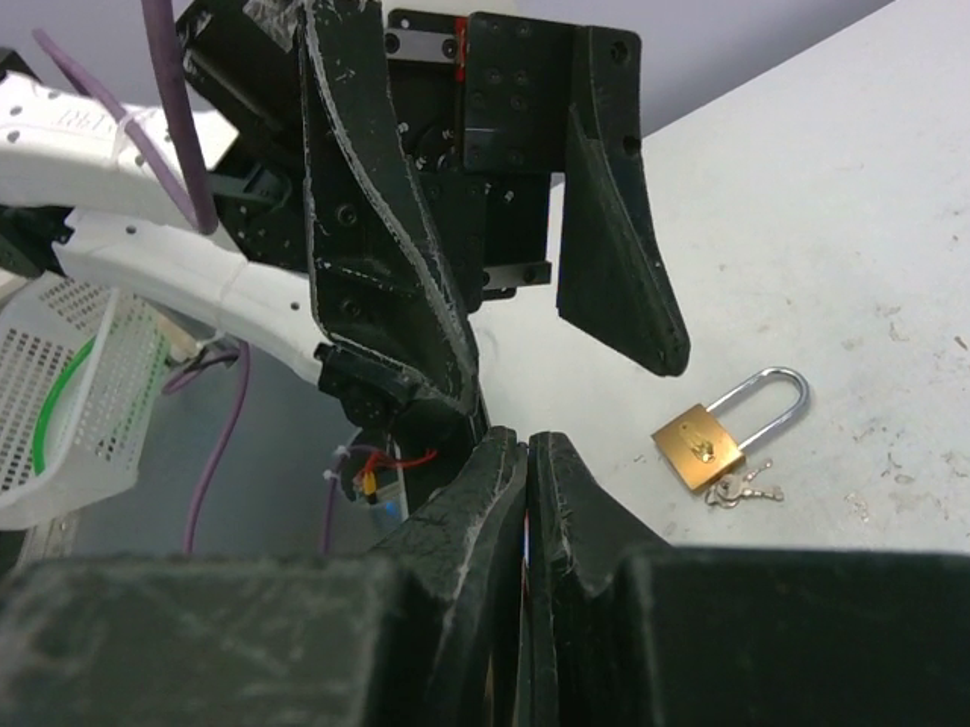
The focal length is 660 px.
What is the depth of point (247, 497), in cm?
65.6
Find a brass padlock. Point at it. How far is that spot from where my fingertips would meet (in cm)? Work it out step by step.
Where the fingertips would meet: at (526, 443), depth ~ 14.9 cm
Brass padlock: at (697, 446), depth ~ 47.7 cm
Ahead = object depth - fingertip depth = 47.7 - 14.9 = 32.8 cm
Right of the fingertips ~ 11.8 cm
Down from the fingertips ~ 4.2 cm
Total distance = sqrt(ahead**2 + right**2 + down**2) = sqrt(32.8**2 + 11.8**2 + 4.2**2) = 35.1 cm
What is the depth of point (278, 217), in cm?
31.7
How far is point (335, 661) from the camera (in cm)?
3.3
